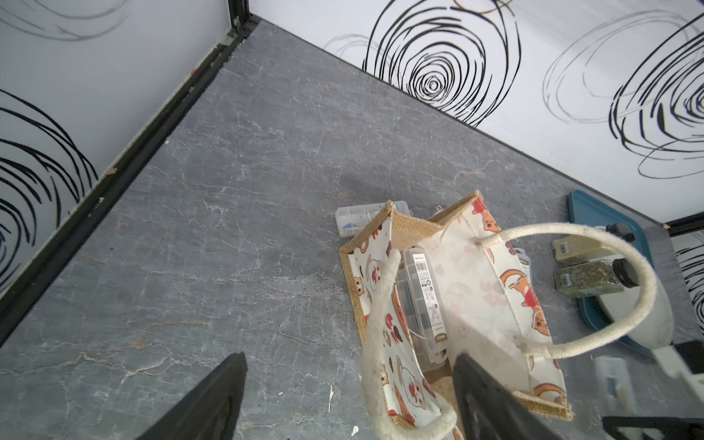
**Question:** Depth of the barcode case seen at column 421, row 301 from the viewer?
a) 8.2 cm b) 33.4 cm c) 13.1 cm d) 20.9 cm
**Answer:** b) 33.4 cm

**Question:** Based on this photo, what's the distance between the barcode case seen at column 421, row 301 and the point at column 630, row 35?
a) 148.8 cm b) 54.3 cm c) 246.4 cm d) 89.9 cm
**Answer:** b) 54.3 cm

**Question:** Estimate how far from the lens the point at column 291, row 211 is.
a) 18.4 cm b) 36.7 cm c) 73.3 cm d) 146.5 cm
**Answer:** b) 36.7 cm

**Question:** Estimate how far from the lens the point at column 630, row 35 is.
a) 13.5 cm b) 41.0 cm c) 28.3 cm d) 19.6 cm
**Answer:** b) 41.0 cm

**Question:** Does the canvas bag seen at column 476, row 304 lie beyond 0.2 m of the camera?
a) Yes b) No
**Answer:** a) Yes

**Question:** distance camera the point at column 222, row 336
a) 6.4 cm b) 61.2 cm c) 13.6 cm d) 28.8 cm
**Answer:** d) 28.8 cm

